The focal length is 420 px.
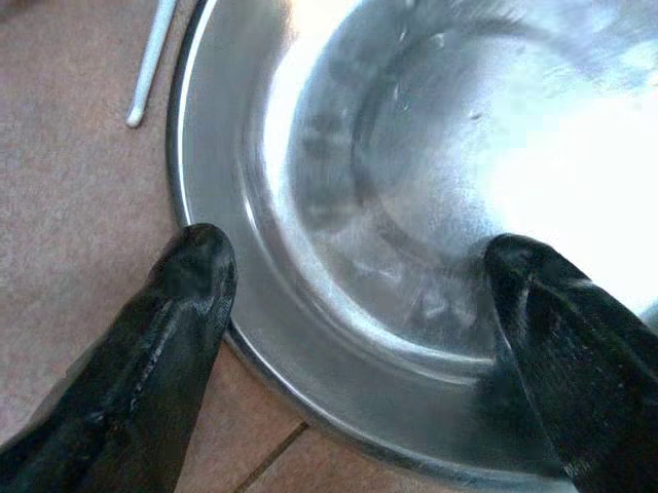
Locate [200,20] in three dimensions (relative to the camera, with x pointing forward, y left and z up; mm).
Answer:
(116, 37, 65)

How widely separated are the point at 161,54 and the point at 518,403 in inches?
6.11

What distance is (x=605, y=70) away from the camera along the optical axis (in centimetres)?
10.6

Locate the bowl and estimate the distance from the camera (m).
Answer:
(432, 205), 0.113 m

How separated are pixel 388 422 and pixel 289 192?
0.067 metres

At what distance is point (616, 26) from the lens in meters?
0.105

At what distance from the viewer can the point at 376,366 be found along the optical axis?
0.106 metres

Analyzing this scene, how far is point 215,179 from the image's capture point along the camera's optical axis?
0.117m

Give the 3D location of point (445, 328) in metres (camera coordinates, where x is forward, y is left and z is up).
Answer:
(0.109, -0.030, -0.022)

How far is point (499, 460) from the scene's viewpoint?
0.083m

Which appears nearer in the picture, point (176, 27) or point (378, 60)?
point (378, 60)

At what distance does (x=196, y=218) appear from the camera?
0.113 metres

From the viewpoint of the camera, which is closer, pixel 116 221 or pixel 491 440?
pixel 491 440

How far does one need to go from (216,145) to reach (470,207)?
0.242ft

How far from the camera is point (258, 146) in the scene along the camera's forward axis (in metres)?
0.122

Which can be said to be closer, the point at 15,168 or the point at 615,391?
the point at 615,391

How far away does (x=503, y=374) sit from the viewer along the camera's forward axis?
4.03 inches
